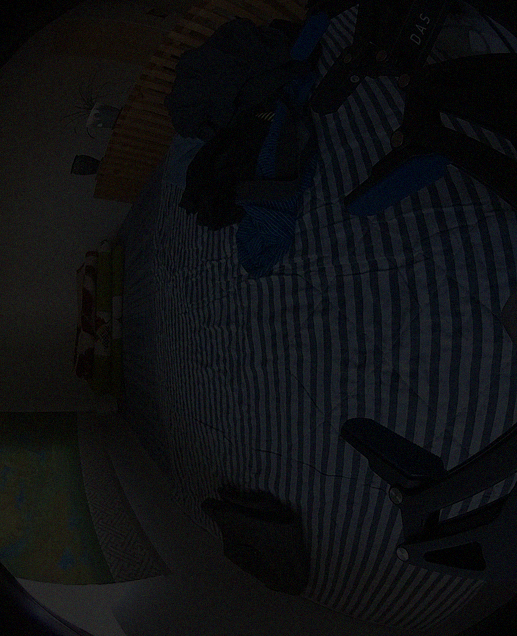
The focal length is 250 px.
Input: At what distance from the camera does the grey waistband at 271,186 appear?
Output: 28 cm.
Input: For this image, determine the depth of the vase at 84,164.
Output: 88 cm.
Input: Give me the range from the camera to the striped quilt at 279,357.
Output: 34 cm.
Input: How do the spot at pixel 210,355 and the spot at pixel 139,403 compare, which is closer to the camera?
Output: The spot at pixel 210,355.
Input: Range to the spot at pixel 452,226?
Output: 17 cm.
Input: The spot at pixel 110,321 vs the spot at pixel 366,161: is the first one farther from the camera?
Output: Yes.
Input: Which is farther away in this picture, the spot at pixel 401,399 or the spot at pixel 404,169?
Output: The spot at pixel 401,399.
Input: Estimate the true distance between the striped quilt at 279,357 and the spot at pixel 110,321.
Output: 125 cm.
